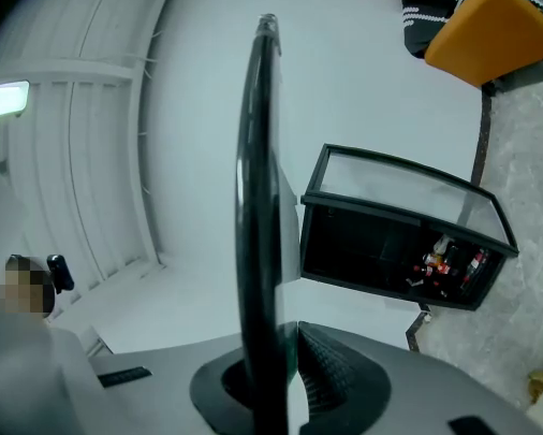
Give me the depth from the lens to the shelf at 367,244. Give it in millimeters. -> 815 mm
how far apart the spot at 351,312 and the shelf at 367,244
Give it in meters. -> 0.593 m
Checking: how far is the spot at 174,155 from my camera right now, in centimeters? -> 130.1 cm
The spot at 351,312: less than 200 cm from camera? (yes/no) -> yes
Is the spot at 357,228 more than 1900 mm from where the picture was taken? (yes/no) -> no
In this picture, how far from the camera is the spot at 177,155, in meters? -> 1.287 m
